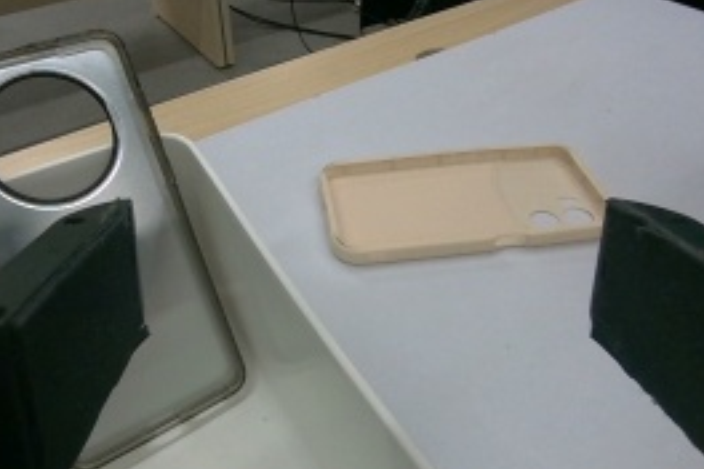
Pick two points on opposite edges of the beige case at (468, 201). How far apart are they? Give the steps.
Actual span ≈ 16.9 cm
Edge pixels: (327, 216), (598, 189)
Apparent span = sqrt((598 - 327)^2 + (216 - 189)^2) = 272 px
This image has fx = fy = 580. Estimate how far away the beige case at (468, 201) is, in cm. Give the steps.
Distance from the camera = focal length * actual span / apparent span = 580 * 16.9 / 272 = 36.0 cm
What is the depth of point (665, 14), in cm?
56.5
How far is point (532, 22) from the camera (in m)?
0.56
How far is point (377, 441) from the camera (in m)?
0.16
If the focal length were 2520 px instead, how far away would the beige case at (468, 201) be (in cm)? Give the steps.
Distance from the camera = focal length * actual span / apparent span = 2520 * 16.9 / 272 = 156.6 cm
